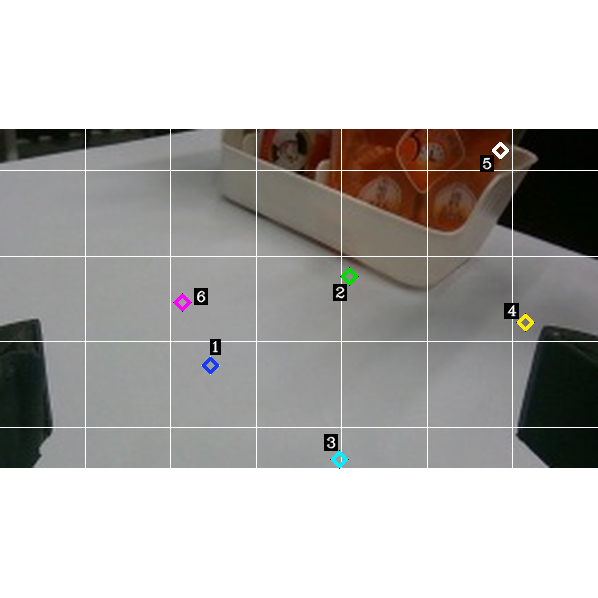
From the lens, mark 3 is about 22.9 cm away.
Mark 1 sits 26.1 cm from the camera.
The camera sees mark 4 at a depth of 38.3 cm.
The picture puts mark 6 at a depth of 30.6 cm.
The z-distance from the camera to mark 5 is 34.5 cm.
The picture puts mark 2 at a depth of 38.3 cm.
